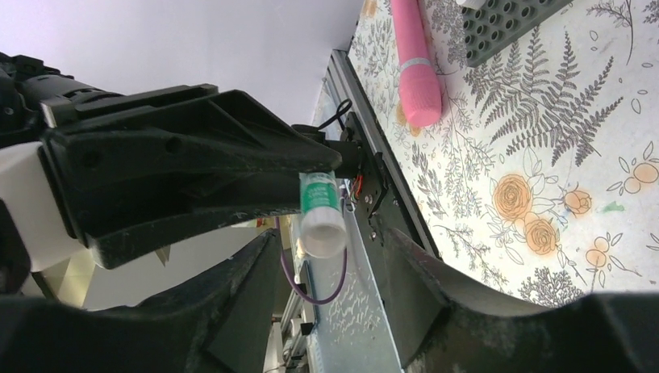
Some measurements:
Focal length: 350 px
Estimate how far from the lens point (x=199, y=296) is. Use millimetres. Digits only.
74

Say the depth of point (x=89, y=108). Use millimetres. Digits only.
160

What distance separates point (x=404, y=102) from the camera, in millimetres? Digits only.
385

Need to know the nearer one: point (x=140, y=29) or point (x=390, y=190).
point (x=390, y=190)

